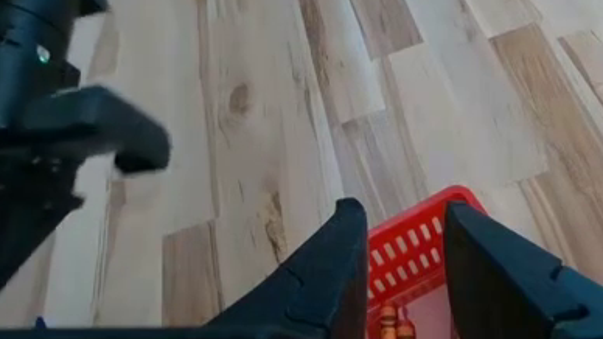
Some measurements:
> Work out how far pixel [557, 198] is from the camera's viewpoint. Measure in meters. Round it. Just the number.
0.28
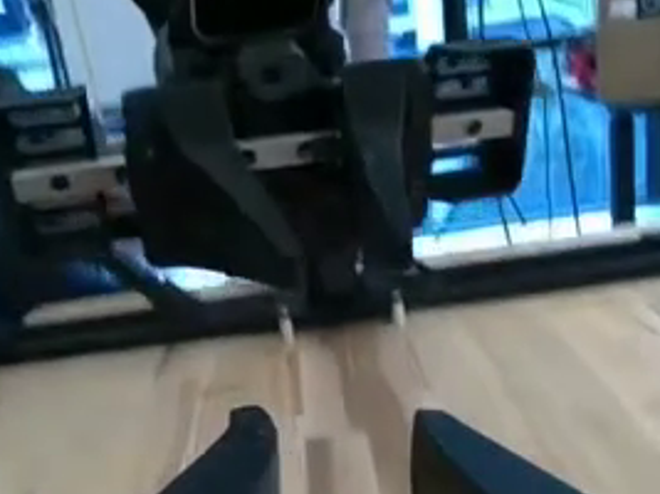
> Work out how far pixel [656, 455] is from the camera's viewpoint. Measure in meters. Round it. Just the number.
0.49
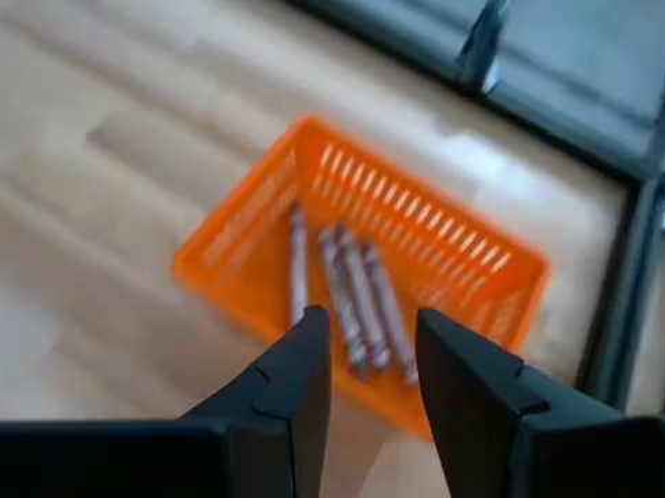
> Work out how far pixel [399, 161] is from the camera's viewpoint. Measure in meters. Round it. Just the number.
0.31
